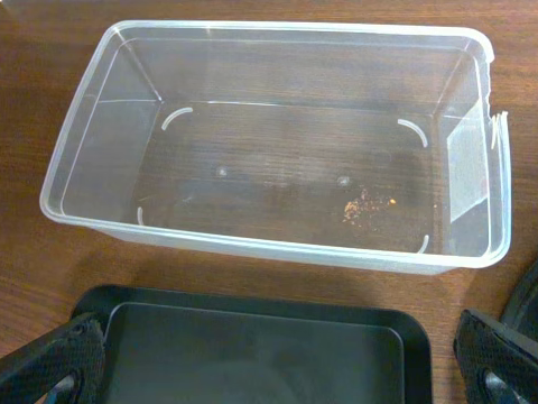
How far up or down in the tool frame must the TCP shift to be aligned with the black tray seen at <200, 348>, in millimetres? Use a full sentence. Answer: For the arm to point straight at the black tray seen at <200, 348>, its up/down shift in the gripper frame is 168 millimetres down.
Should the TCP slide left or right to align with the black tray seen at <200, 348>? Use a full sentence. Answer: In this image, the black tray seen at <200, 348> sits on the gripper's left.
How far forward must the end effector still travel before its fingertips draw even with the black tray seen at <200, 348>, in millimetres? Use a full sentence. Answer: For the fingertips to be even with the black tray seen at <200, 348>, the arm must advance 145 millimetres.
